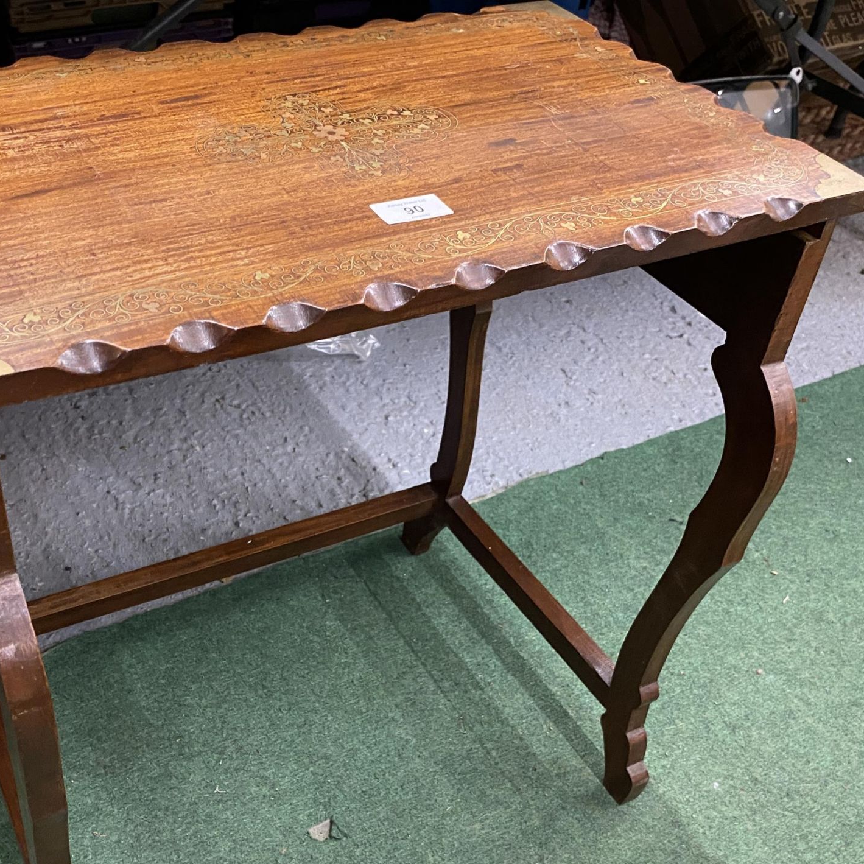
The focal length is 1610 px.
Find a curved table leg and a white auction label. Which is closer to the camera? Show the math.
Curved table leg: at (737, 468), depth ≈ 99.5 cm
White auction label: at (410, 209), depth ≈ 87.5 cm
Comparison: 87.5 < 99.5
Closer: white auction label
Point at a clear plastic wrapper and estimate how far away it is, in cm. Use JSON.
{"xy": [347, 345], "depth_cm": 162.8}
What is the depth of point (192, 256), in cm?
83.0
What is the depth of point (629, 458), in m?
1.51
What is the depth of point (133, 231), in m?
0.84
